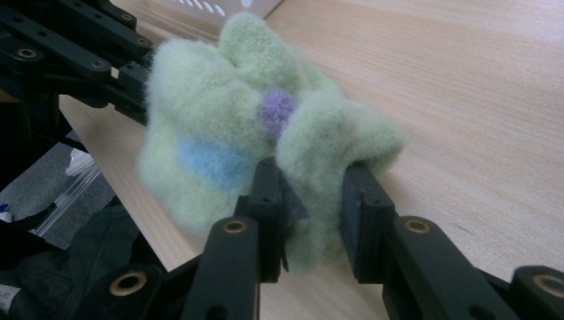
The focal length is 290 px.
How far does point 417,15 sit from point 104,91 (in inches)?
6.57

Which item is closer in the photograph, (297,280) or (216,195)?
(216,195)

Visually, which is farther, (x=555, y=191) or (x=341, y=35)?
(x=341, y=35)

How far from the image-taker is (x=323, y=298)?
111mm

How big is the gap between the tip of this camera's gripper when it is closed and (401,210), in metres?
0.042

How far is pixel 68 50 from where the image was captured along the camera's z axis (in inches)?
4.75

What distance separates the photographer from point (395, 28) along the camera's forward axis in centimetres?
16.4

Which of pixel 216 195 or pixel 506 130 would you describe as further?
pixel 506 130

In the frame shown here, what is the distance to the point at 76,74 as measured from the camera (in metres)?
0.122

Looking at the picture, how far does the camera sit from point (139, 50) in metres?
0.150

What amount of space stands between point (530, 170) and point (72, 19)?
213 mm

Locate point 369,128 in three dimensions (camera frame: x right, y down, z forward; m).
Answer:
(0.028, -0.010, 0.092)

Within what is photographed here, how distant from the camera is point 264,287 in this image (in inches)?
4.75

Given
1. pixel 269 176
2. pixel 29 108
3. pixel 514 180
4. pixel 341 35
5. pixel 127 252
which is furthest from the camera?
pixel 127 252

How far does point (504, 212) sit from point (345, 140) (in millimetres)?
67

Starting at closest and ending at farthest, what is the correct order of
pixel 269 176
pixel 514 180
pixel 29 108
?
pixel 269 176 < pixel 514 180 < pixel 29 108

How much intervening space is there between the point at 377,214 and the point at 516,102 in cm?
9.6

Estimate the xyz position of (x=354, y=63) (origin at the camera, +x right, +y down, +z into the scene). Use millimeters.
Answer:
(41, -54, 163)

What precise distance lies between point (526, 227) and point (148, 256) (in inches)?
10.27

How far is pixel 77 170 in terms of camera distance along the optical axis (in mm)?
1330

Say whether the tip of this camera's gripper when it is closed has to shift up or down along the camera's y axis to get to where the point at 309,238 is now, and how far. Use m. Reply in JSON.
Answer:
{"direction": "down", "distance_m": 0.017}

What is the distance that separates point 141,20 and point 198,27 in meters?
0.092

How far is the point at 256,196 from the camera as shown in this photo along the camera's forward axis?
0.239ft

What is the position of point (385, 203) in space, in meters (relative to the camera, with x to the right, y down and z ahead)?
(0.026, 0.011, 0.072)

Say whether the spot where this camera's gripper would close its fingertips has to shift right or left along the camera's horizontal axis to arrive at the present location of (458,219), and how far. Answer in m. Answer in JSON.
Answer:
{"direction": "right", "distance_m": 0.057}

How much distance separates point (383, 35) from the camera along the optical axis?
0.164 meters

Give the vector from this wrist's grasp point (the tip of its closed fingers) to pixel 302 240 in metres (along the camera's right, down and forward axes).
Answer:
(-0.002, 0.018, -0.024)
